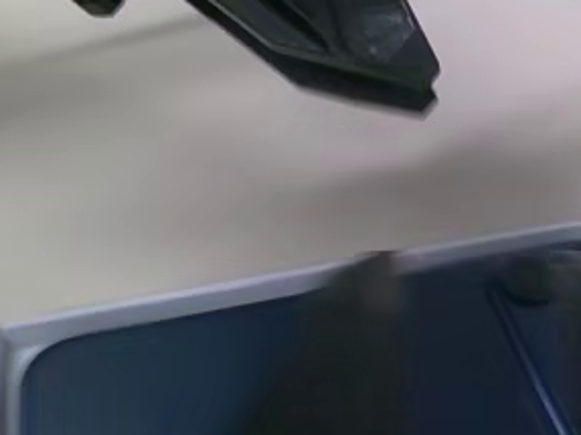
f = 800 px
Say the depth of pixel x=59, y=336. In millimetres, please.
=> ~216 mm
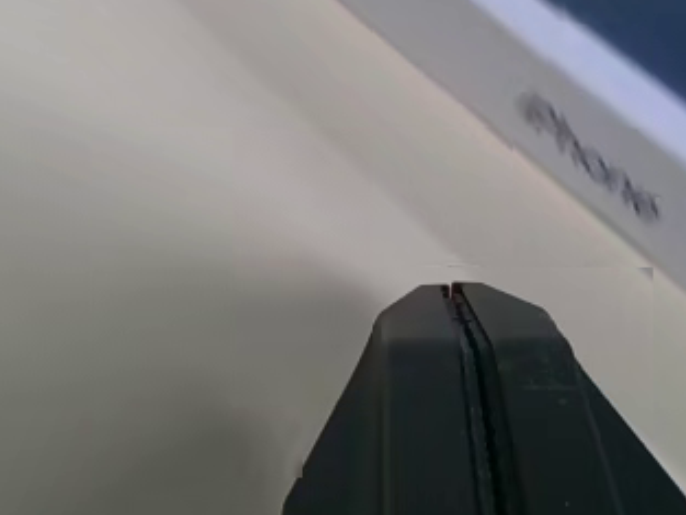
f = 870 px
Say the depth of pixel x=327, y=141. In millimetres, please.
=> ~146 mm
